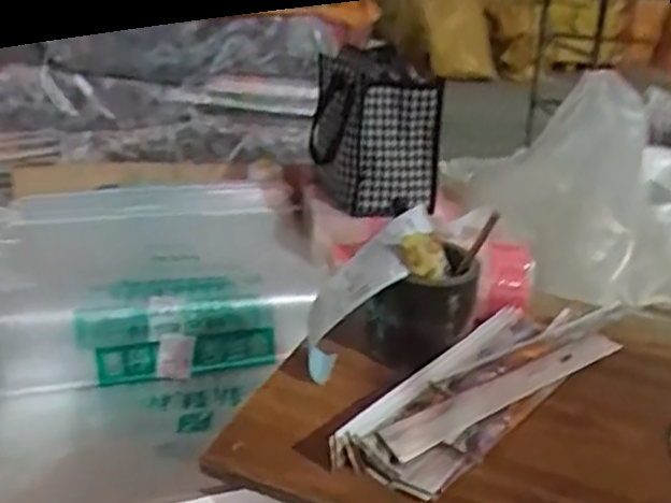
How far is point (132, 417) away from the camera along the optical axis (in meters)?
1.027

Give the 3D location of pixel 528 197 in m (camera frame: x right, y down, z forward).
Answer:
(0.355, -0.100, 1.305)

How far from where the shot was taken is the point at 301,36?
74.75 inches

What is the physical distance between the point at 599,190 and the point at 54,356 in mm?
936

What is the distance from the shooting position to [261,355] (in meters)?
1.082

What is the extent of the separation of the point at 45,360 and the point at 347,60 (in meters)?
0.777

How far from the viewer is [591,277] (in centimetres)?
124.1

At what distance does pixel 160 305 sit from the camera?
1.053m

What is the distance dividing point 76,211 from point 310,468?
2.904 feet

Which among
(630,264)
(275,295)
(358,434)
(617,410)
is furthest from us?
(630,264)

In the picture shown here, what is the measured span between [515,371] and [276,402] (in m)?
0.204

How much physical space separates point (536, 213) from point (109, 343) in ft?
2.582

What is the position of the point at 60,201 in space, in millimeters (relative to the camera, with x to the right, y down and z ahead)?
(-488, -89, 1259)

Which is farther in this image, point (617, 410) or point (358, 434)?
point (617, 410)

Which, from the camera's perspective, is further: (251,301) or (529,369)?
(251,301)

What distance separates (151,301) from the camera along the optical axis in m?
1.053

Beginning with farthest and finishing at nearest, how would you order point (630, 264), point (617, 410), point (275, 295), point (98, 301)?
point (630, 264)
point (275, 295)
point (98, 301)
point (617, 410)

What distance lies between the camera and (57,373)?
1052 millimetres

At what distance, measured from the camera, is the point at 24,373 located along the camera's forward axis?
105.7 cm

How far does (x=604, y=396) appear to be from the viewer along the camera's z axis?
0.600 metres

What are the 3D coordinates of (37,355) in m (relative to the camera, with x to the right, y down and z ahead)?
(-0.448, 0.156, 1.065)

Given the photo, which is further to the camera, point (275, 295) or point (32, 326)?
point (275, 295)

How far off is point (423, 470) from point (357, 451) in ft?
0.158
